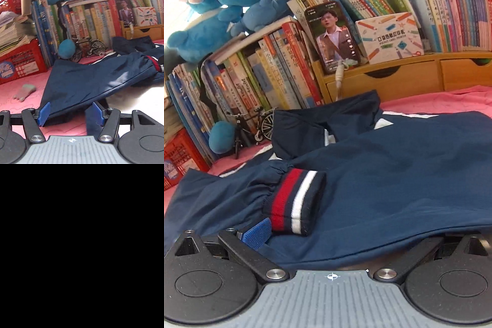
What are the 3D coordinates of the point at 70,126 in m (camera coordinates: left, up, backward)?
(0.019, -0.079, -0.195)

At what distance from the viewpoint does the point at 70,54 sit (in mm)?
424

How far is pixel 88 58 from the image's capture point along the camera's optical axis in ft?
1.50

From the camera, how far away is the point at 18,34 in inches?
12.90

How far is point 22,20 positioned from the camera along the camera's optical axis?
13.81 inches

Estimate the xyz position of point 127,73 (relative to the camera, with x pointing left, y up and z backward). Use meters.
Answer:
(-0.086, 0.015, -0.210)

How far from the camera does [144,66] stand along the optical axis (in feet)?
0.75

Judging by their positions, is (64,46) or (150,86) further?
(64,46)

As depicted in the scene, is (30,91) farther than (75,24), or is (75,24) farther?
(75,24)

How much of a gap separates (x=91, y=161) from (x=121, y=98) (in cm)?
18.8

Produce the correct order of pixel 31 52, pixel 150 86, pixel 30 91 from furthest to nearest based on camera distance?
1. pixel 31 52
2. pixel 30 91
3. pixel 150 86

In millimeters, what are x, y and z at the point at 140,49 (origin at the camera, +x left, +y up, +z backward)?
(-217, 118, -385)

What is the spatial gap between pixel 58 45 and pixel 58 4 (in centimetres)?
16.8

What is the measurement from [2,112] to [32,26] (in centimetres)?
45.9

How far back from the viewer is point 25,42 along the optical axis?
0.32m

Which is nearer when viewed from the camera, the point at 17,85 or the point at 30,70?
the point at 17,85

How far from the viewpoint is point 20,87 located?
14.76 inches

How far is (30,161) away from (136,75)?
0.21 metres

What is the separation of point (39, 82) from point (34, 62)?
0.333 feet

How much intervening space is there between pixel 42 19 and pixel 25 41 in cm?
12.4

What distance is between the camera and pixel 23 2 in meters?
0.32

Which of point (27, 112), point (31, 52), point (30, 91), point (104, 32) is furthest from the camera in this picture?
point (104, 32)

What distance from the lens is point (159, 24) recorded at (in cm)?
45.4
